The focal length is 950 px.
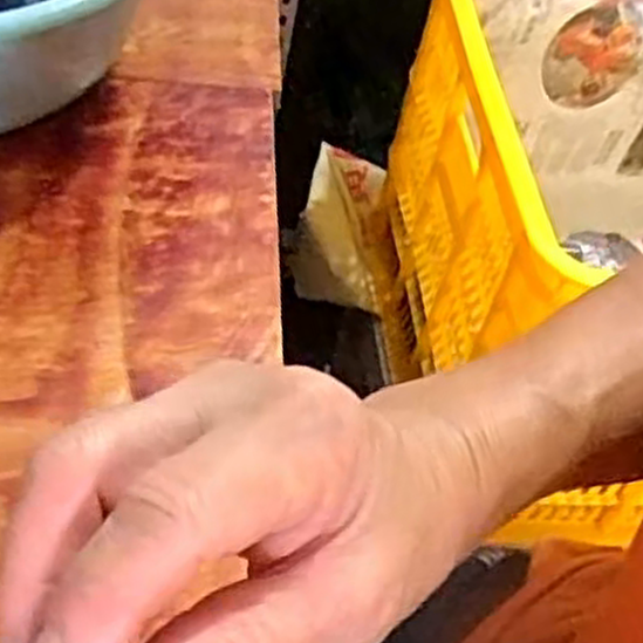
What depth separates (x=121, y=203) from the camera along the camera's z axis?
0.467 meters

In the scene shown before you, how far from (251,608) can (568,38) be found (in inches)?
31.30

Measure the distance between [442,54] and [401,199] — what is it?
0.150 metres

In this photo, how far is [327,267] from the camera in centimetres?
94.4

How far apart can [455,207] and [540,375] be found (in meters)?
0.469

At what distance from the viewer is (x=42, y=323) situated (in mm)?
408

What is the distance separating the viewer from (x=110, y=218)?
18.07 inches

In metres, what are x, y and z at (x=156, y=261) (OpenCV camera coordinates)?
(-0.079, -0.028, 0.443)

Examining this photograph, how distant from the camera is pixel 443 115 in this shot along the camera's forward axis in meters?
0.812

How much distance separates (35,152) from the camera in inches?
18.83

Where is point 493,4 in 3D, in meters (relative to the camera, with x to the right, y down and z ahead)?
(0.145, -0.272, 0.856)

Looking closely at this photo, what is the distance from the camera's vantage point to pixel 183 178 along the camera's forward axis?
48.7 centimetres

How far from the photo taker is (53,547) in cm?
19.1

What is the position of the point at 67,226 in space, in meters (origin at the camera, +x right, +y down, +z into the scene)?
(-0.124, -0.046, 0.451)

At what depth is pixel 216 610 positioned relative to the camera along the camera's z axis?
7.85 inches

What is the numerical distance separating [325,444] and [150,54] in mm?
411

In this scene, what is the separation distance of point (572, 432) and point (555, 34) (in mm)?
687
